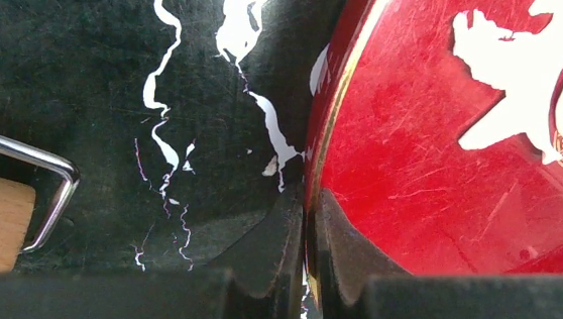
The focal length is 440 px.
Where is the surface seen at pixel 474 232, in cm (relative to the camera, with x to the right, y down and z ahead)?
(8.9, 3.4, 19.5)

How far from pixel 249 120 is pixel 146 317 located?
0.326ft

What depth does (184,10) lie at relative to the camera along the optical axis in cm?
10.5

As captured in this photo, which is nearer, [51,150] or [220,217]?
[51,150]

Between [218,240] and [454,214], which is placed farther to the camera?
[454,214]

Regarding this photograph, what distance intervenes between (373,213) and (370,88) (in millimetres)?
55

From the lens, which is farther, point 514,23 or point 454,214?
point 454,214

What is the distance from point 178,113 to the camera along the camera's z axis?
0.12m

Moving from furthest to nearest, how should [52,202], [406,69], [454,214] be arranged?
[454,214] > [406,69] > [52,202]

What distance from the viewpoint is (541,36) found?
0.14 m

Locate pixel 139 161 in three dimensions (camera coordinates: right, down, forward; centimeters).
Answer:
(-4.0, 0.0, 12.7)

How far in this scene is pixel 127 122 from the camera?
0.390 feet

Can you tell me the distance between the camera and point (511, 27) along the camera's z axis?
13.1cm

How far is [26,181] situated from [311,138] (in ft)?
0.25

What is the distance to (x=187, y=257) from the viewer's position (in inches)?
6.16

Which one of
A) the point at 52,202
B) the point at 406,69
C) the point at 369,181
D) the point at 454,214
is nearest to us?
the point at 52,202

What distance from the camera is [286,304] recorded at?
0.07 m

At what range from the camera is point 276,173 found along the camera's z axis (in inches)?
5.70

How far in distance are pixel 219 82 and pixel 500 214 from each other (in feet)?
0.48

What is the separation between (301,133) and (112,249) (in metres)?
0.07

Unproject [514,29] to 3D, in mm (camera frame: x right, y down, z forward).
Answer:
(74, -41, 132)

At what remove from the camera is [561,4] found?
131 mm
